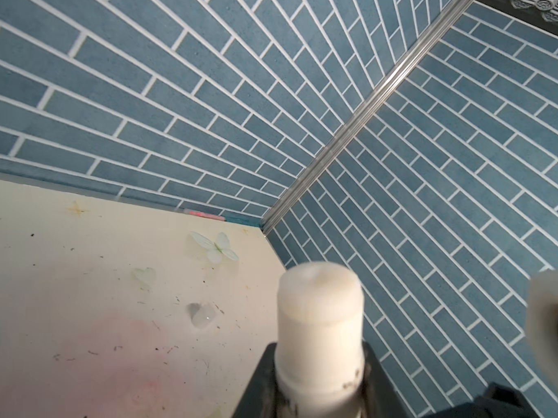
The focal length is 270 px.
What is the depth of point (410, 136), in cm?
72.4
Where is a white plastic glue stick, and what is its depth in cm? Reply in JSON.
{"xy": [320, 357], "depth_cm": 6.6}
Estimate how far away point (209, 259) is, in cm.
55.6
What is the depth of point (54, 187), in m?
0.42
